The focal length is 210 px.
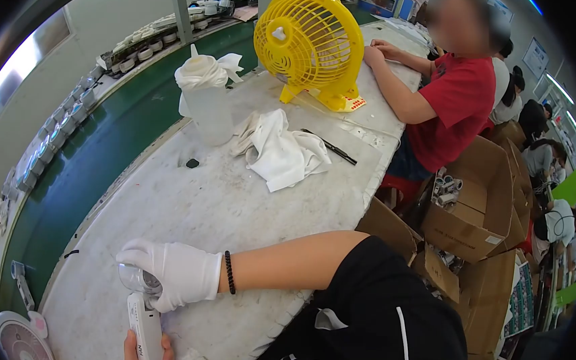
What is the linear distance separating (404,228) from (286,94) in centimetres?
66.1

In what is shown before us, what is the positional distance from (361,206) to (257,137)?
0.694 feet

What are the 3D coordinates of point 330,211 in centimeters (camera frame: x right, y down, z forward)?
(7.1, 5.1, 33.4)

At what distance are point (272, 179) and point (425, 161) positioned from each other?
0.655 m

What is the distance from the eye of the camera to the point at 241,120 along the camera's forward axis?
16.41 inches

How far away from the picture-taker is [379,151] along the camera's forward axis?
0.416 m

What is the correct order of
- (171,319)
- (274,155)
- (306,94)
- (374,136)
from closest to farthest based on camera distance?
(171,319) < (274,155) < (374,136) < (306,94)

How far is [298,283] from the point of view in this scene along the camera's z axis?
0.232 metres

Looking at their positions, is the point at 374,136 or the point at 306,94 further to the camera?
the point at 306,94

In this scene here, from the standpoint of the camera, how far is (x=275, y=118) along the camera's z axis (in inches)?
14.08

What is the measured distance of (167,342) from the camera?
0.589ft

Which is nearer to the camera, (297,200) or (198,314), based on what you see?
(198,314)

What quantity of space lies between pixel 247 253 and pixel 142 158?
32.5 cm

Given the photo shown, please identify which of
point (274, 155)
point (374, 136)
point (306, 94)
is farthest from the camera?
point (306, 94)

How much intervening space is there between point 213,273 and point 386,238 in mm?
788

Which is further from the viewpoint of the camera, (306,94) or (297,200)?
(306,94)

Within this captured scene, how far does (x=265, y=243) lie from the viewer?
30.4 cm

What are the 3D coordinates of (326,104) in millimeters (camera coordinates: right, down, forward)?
(92, -182, 471)

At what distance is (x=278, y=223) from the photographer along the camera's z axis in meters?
0.322

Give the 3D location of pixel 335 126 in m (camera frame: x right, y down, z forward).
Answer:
(0.105, -0.118, 0.438)

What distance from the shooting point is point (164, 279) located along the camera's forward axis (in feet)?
0.617

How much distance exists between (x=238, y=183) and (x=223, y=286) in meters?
0.178

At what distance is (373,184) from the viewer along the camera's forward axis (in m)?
0.374
